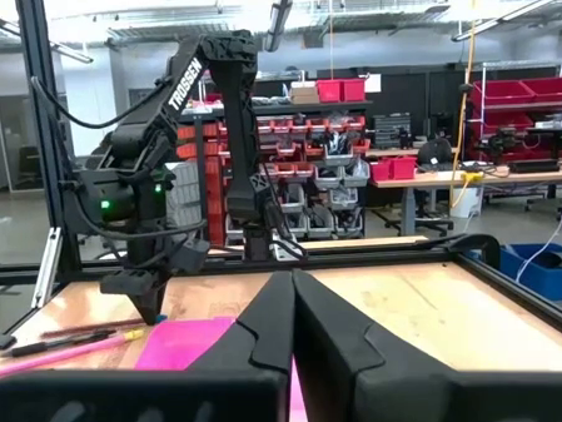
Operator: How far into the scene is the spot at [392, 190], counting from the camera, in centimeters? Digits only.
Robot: 256.9
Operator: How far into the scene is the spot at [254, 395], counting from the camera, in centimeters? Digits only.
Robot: 3.5
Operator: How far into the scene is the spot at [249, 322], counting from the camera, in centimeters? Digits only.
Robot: 7.4
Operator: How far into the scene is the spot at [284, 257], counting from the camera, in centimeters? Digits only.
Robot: 76.8
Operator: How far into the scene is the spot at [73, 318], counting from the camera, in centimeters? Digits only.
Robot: 57.9
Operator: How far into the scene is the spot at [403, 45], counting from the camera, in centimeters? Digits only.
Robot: 459.4
